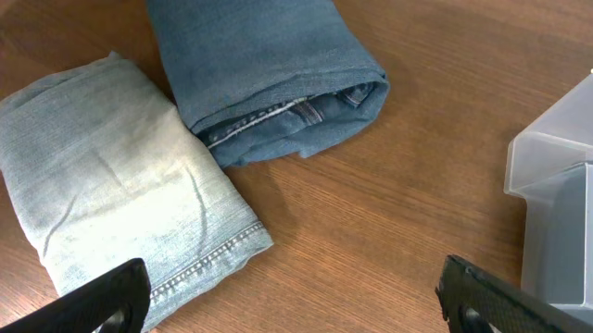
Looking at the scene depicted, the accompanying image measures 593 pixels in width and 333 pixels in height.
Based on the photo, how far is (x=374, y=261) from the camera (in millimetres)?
272

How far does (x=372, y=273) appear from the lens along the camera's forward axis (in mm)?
268

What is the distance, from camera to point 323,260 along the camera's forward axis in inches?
10.77

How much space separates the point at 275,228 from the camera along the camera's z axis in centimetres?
28.4

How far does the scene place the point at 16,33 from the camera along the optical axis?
1.226ft

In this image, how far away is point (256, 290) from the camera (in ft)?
0.874

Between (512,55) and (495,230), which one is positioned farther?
(512,55)

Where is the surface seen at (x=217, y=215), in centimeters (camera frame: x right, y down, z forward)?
(-6.6, 4.0, 25.0)

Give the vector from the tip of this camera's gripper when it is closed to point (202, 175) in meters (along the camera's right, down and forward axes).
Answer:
(-0.080, -0.027, 0.163)

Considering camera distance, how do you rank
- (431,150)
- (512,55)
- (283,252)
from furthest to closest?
(512,55)
(431,150)
(283,252)

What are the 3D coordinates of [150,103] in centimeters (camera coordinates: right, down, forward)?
(-14.1, -6.2, 28.7)

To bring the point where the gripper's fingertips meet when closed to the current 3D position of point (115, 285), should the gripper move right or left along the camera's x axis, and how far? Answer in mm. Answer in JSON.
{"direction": "left", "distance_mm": 46}

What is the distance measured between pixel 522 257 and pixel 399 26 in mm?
280

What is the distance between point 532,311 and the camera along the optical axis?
0.061 meters

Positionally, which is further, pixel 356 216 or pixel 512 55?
pixel 512 55

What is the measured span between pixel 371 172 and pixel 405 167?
3.5 centimetres

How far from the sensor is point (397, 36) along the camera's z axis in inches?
14.01

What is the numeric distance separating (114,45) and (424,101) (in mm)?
370

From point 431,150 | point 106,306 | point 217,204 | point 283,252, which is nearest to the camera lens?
point 106,306

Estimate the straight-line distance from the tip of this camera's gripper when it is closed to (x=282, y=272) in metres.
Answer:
0.186

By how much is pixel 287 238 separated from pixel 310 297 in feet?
0.181

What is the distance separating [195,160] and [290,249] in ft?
0.385

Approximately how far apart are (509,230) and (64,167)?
0.405m

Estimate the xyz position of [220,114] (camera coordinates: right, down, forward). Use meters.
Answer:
(-0.067, -0.047, 0.266)

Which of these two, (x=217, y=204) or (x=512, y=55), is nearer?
(x=217, y=204)

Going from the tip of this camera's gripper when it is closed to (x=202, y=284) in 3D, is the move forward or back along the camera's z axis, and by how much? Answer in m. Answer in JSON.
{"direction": "forward", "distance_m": 0.138}

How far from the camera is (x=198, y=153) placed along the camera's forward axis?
265 millimetres
